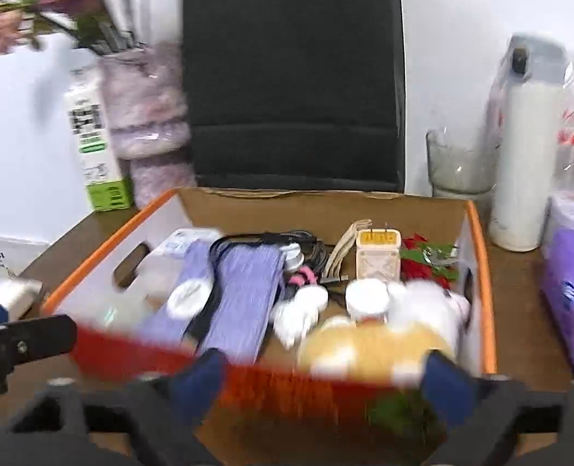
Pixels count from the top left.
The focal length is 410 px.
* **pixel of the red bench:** Not in view
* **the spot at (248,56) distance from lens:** 41.4 cm
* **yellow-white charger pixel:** (379,256)
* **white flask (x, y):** (527,149)
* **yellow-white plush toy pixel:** (379,346)
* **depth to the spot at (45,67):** 63.3 cm
